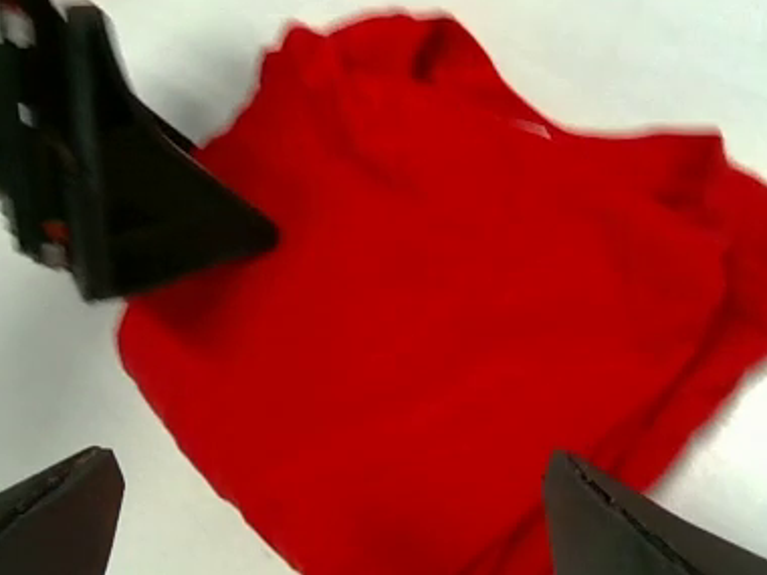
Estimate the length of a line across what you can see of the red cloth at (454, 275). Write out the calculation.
Actual size ≈ 20.5 cm
Edges: (236, 506), (586, 137)
Size in the image = √((586 − 236)² + (506 − 137)²) = 509 px
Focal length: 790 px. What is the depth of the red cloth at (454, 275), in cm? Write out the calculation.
Depth = focal length × actual size ÷ size in the image = 790 × 20.5 ÷ 509 = 31.8 cm
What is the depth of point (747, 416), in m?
0.273
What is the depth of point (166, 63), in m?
0.437
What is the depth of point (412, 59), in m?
0.342
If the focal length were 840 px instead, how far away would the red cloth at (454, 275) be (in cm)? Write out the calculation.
Depth = focal length × actual size ÷ size in the image = 840 × 20.5 ÷ 509 = 33.8 cm
